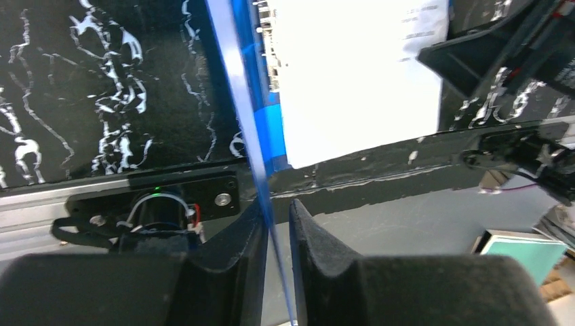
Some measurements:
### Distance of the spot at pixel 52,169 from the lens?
~30.8 centimeters

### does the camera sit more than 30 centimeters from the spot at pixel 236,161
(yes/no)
yes

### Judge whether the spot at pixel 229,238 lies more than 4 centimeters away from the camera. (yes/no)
yes

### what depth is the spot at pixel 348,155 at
~42.2 centimeters

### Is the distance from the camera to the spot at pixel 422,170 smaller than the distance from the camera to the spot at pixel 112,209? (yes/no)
no

